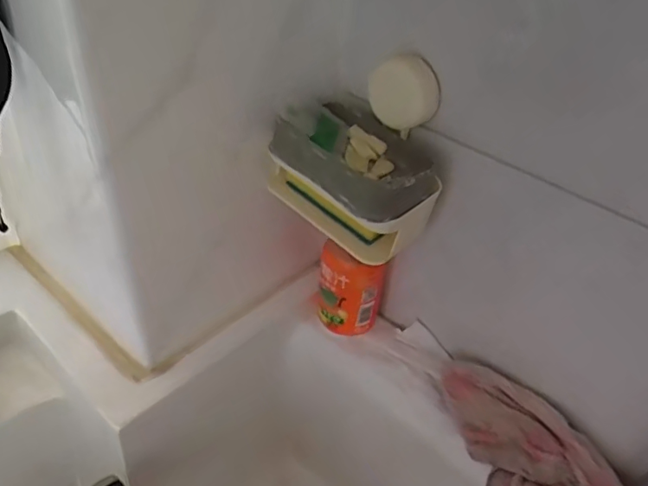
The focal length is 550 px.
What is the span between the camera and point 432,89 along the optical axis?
1.444 feet

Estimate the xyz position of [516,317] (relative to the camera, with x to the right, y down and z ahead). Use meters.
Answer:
(0.175, 0.068, 0.501)

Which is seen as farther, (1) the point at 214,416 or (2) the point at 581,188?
(1) the point at 214,416

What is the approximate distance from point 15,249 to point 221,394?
0.966 feet

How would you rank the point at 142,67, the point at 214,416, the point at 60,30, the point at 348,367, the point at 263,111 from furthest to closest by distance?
the point at 214,416
the point at 348,367
the point at 263,111
the point at 142,67
the point at 60,30

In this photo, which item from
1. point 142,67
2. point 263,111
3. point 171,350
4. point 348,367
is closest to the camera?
point 142,67

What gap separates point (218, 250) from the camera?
50.0 cm

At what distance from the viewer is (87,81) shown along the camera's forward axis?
333 millimetres

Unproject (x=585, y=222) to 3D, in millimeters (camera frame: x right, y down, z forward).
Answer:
(195, -15, 410)

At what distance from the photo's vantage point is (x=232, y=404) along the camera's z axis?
2.232 ft

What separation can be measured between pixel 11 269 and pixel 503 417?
1.724ft

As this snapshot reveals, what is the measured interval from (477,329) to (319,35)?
31.0cm

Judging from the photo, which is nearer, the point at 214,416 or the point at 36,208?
the point at 36,208

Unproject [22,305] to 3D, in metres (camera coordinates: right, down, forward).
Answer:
(-0.311, 0.065, 0.566)

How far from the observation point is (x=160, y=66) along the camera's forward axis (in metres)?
0.360

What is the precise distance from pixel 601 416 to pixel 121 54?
1.550 feet

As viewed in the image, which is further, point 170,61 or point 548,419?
point 548,419

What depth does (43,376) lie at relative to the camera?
548 millimetres

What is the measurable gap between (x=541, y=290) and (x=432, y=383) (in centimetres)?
14.1

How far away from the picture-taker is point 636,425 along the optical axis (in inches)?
18.01

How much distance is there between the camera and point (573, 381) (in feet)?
1.593

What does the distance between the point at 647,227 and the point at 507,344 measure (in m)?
0.188

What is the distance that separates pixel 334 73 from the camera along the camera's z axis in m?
0.499
